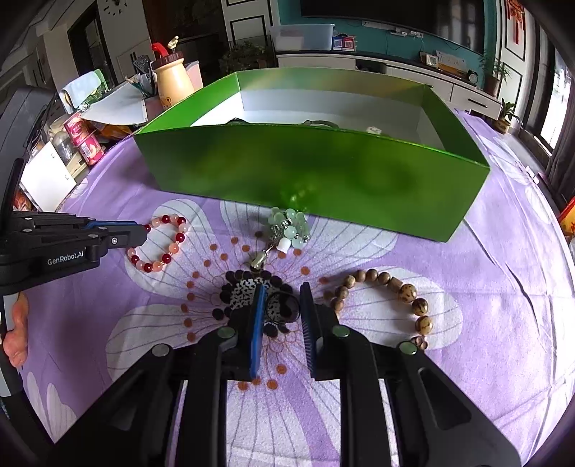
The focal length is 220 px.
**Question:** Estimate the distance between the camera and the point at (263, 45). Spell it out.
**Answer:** One hundred thirty-five centimetres.

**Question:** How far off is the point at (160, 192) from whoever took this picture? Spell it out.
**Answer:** Twenty-one centimetres.

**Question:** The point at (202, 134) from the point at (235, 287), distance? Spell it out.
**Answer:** Eleven centimetres.

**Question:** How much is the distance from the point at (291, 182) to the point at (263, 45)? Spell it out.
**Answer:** One hundred ninety-seven centimetres.

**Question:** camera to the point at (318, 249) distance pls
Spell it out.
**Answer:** Fifteen centimetres.

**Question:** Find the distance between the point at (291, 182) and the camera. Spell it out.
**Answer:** Fifteen centimetres.

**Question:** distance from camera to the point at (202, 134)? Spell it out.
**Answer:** Thirteen centimetres.

